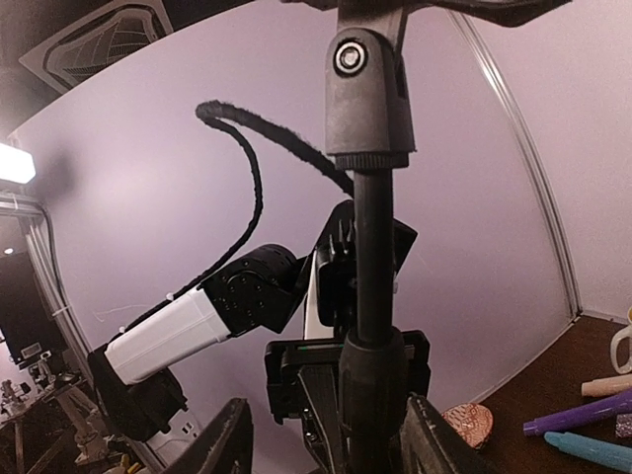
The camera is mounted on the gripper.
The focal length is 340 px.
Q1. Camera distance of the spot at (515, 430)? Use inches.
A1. Close to 17.7 in.

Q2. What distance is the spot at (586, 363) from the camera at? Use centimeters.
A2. The depth is 48.3 cm.

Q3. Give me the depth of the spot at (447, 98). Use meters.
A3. The spot at (447, 98) sits about 0.625 m away.

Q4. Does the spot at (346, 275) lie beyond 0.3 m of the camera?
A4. No.

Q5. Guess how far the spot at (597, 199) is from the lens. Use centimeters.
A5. The camera is 52.0 cm from the spot at (597, 199).

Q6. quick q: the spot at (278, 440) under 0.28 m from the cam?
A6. No.

